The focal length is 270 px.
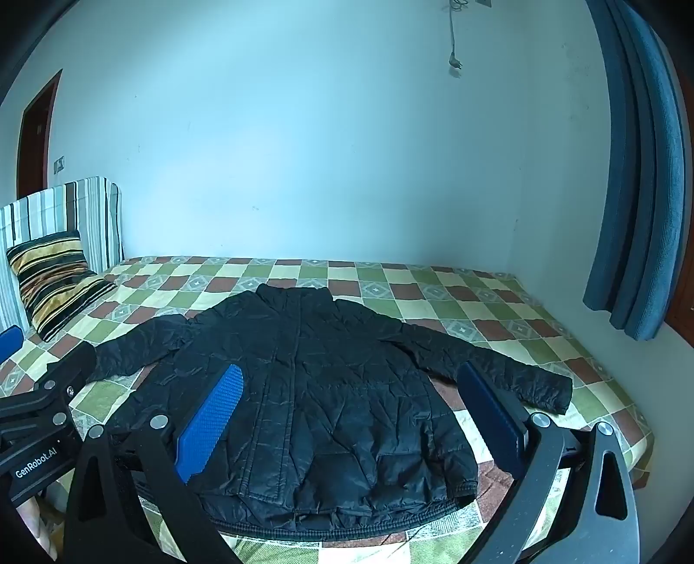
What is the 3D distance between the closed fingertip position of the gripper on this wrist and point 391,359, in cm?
39.3

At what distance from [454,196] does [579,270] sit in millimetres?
551

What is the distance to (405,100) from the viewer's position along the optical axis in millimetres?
788

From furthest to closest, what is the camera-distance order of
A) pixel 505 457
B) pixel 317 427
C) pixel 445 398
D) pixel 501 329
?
pixel 501 329, pixel 445 398, pixel 317 427, pixel 505 457

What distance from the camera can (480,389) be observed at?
8.7 centimetres

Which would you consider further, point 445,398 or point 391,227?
point 391,227

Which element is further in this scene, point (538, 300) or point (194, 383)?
point (538, 300)

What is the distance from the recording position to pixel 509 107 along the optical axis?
0.770m

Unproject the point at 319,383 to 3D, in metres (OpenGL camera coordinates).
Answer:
(-0.053, -0.155, -0.425)

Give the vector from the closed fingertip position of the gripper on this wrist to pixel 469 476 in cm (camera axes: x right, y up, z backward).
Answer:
(14.3, -18.8, -11.3)

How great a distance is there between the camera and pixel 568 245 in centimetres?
67.6

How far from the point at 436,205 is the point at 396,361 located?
2.293 feet

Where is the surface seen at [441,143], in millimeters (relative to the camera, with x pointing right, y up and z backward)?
(341, 556, -857)

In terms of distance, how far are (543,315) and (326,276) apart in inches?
29.74

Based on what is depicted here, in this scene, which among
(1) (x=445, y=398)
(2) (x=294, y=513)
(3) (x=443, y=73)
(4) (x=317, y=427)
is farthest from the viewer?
(3) (x=443, y=73)

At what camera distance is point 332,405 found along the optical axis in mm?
373

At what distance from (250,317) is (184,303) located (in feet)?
0.812

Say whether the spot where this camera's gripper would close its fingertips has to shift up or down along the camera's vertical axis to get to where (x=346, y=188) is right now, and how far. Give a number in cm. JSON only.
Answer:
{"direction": "up", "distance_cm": 40.9}

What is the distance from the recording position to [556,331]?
637 millimetres

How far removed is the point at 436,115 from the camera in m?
0.811

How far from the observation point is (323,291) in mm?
719

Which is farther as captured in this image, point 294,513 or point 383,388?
point 383,388

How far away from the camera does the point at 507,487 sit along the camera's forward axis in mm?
250

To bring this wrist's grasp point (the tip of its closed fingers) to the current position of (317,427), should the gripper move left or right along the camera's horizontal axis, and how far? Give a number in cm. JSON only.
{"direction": "left", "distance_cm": 4.8}

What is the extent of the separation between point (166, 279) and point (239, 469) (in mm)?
804

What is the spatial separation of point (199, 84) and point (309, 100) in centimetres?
49.2

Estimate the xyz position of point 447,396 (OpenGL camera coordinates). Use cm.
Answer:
(17.4, -19.0, -43.1)
